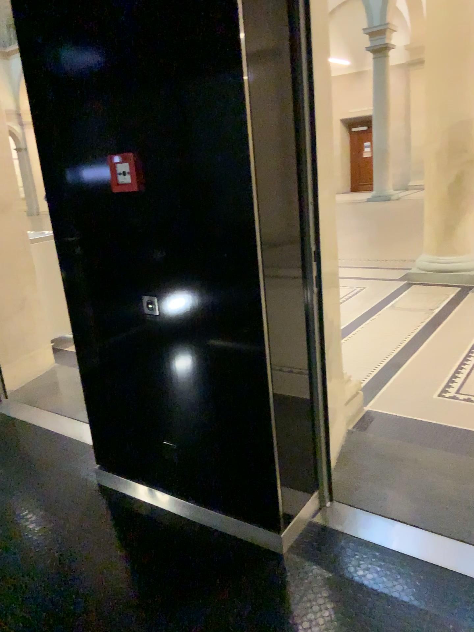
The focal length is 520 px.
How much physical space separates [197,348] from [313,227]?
0.63 m

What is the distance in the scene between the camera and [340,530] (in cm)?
210

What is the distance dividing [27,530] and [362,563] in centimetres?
145

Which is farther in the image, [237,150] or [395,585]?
[395,585]

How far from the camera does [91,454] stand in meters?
2.84

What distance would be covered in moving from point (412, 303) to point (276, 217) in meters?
3.40

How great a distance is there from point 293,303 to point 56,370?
282 centimetres

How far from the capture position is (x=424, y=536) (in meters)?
2.02

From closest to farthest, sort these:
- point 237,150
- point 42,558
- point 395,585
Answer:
point 237,150, point 395,585, point 42,558

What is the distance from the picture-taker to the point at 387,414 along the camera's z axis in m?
2.96

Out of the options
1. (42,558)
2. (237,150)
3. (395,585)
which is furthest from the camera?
(42,558)

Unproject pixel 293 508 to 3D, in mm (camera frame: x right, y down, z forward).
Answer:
(219, 755, 1983)

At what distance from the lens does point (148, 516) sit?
7.57 feet

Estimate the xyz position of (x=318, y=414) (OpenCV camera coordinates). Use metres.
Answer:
(0.34, 0.43, 2.16)

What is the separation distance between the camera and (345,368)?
143 inches

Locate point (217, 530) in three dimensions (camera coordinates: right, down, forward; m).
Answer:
(-0.08, 0.92, 2.17)

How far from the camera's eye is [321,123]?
86.1 inches

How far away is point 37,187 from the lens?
3996 millimetres

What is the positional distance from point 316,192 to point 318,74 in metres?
0.56

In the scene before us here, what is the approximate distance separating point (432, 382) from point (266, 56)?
2.35m

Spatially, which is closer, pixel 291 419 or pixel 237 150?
pixel 237 150

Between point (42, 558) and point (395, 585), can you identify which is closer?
point (395, 585)

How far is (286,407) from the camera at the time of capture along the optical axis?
1.92 metres
